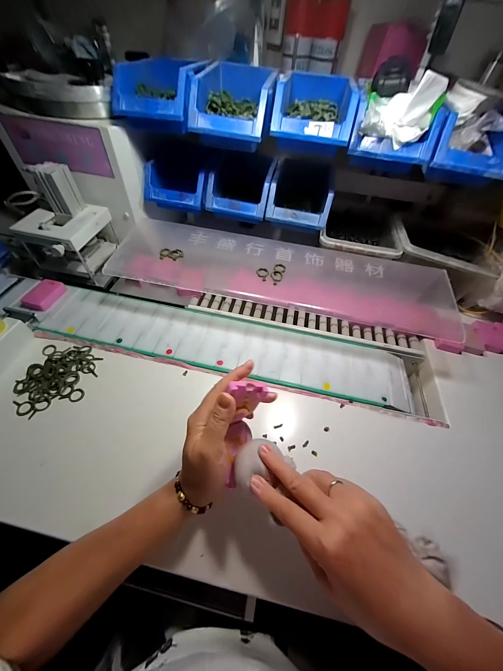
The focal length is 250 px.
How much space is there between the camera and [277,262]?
1.553 ft

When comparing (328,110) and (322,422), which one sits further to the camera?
(328,110)

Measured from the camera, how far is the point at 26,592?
20.1 cm

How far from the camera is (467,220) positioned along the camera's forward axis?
532 millimetres

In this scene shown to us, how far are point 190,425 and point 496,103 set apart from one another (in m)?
0.634

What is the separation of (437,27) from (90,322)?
71.7 centimetres

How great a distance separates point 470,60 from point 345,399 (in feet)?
2.659

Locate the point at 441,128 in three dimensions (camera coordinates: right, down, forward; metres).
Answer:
(0.276, -0.298, 0.370)

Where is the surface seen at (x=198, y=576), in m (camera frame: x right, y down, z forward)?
(-0.060, 0.274, 0.269)

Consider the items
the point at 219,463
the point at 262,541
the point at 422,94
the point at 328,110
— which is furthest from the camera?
the point at 328,110

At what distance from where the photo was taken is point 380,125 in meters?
0.376

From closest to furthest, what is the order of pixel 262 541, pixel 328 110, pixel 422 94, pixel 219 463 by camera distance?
pixel 219 463 < pixel 262 541 < pixel 422 94 < pixel 328 110

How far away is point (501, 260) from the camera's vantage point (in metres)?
0.517

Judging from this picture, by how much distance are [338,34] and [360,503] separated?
84.6 centimetres

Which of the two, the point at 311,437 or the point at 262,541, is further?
the point at 311,437

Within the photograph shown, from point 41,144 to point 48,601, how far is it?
2.202 feet

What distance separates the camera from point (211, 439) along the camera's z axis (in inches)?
9.04

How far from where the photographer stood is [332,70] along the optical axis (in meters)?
0.575

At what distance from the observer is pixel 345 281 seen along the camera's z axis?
0.472 m

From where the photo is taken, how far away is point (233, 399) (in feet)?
0.781

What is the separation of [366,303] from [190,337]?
1.136 feet

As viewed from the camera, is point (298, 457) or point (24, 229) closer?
point (298, 457)

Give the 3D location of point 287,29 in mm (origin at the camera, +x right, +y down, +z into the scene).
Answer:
(79, -656, 550)
